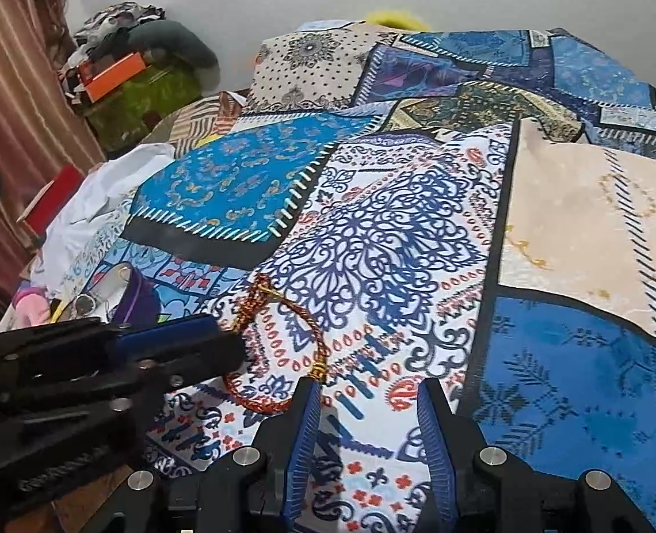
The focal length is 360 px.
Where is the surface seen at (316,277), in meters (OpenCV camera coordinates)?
(-0.006, 0.006, 0.178)

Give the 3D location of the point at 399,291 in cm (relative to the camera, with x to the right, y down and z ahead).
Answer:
(3.3, 1.2, 16.4)

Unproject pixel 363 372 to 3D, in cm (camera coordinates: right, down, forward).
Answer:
(1.4, 4.3, 14.0)

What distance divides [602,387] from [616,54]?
5.023ft

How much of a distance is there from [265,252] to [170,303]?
3.35 inches

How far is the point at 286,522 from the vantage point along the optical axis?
61 mm

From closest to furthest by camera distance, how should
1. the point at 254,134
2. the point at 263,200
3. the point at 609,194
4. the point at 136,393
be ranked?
the point at 136,393
the point at 609,194
the point at 263,200
the point at 254,134

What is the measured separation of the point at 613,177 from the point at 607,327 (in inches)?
7.04

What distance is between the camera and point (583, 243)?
0.573 ft

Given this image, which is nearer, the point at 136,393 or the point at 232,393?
the point at 136,393

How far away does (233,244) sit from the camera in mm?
282

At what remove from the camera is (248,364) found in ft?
0.52

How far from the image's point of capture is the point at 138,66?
1211 millimetres

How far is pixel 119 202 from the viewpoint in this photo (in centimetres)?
71.2

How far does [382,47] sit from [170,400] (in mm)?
647

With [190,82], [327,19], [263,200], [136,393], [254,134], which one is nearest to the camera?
[136,393]

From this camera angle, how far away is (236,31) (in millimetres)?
1373

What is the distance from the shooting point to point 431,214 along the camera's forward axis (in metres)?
0.19

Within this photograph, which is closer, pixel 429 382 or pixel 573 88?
pixel 429 382

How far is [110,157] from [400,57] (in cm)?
165.6

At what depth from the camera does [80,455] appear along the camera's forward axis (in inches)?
2.80

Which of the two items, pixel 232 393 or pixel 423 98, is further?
pixel 423 98

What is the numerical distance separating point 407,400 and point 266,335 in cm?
7.4
